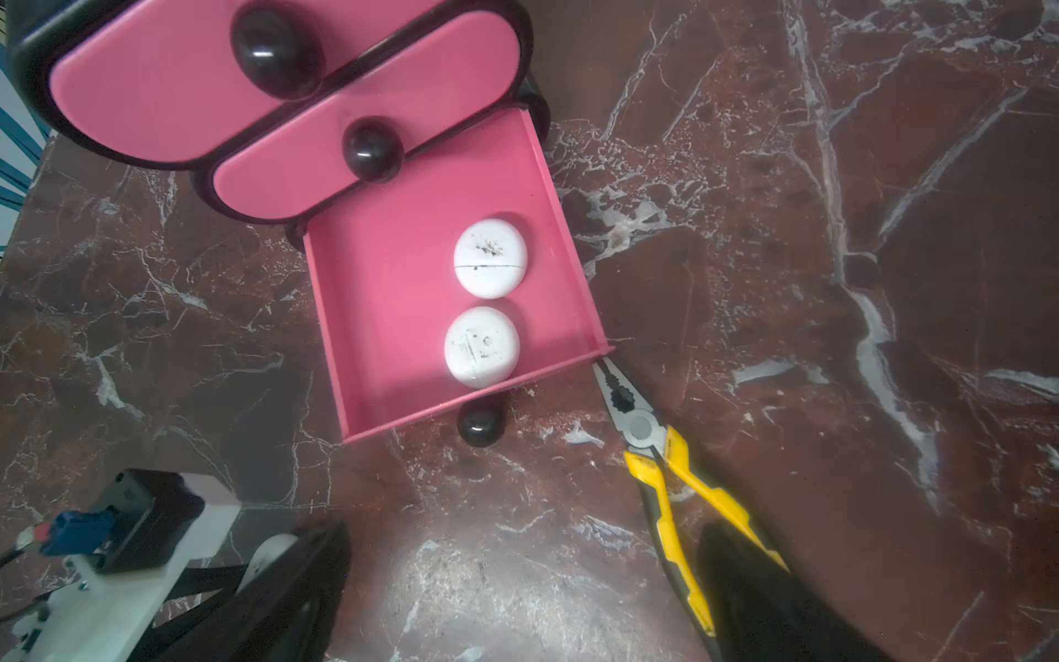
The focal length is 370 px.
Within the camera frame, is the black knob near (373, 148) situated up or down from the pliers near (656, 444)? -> Up
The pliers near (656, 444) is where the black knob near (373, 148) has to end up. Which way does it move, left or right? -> Right
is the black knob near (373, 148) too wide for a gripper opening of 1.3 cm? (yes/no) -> Yes
